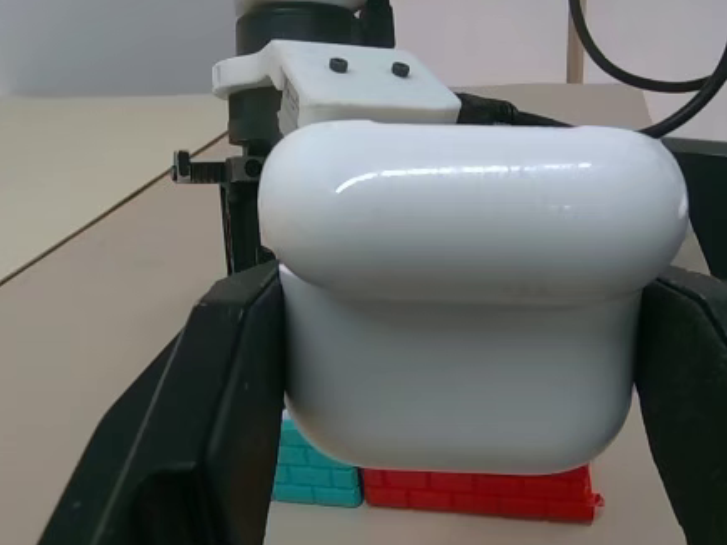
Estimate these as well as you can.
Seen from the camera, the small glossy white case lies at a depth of 8.1 cm.
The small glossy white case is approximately 4.8 cm in width.
